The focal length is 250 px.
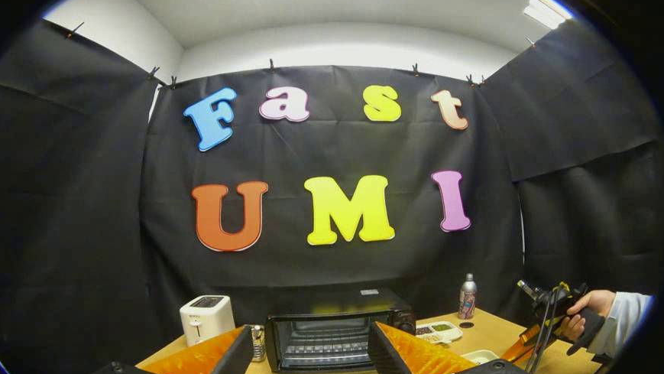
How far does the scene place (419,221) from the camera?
0.902 meters

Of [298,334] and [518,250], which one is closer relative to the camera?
[298,334]

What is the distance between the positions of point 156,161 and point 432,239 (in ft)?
3.890

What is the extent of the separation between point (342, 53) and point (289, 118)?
2.270ft

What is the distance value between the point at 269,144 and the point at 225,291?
0.692m

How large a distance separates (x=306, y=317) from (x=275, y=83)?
113.8 centimetres

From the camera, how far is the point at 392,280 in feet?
2.737

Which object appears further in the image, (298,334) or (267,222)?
(267,222)

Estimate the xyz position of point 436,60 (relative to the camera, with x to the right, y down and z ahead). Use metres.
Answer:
(0.700, -0.979, 1.318)

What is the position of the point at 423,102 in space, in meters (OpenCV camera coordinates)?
(0.463, -0.500, 1.114)

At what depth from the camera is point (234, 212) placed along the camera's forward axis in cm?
88.0

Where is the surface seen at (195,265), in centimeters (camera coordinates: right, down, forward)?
(-52.7, 33.1, 79.4)

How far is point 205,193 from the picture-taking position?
884 millimetres

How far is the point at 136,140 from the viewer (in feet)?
2.567

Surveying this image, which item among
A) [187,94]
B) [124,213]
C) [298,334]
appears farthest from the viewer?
[187,94]

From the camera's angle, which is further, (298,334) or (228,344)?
(298,334)

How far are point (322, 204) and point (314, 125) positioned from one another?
40.5 centimetres

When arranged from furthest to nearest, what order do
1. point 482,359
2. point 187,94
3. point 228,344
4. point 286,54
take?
point 286,54 > point 187,94 > point 482,359 > point 228,344

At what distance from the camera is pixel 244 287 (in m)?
0.788

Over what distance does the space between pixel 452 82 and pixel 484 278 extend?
1.135 m

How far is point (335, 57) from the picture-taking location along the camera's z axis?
1.288m

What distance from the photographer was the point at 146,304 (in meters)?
0.647

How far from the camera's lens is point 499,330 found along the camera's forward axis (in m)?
0.466
